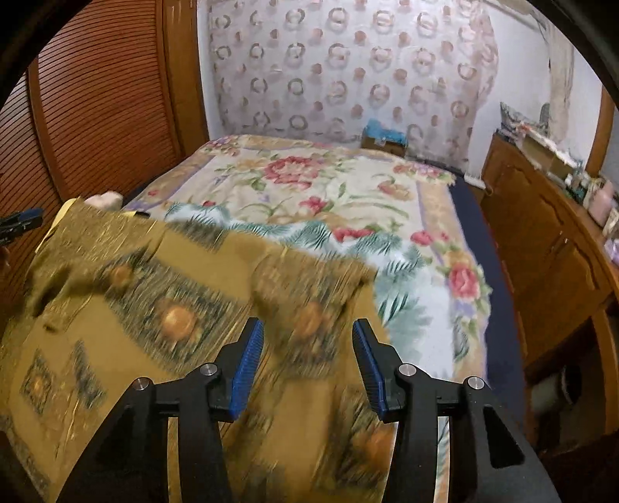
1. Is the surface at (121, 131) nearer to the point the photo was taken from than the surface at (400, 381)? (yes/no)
No.
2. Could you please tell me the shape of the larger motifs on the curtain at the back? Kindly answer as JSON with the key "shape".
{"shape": "ring"}
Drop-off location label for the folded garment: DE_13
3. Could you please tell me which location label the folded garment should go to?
The folded garment should go to DE_13.
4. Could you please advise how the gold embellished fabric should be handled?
Grip gently, avoid snagging the decorations
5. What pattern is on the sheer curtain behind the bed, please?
Rows of rings and dots
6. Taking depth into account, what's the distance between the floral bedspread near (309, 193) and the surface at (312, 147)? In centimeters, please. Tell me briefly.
Roughly 47 centimeters in a straight line.
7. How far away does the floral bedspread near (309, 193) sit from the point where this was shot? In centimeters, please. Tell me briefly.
Roughly 90 centimeters.
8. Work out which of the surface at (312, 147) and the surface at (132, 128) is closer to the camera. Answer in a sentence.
It looks like the surface at (132, 128) is nearer.
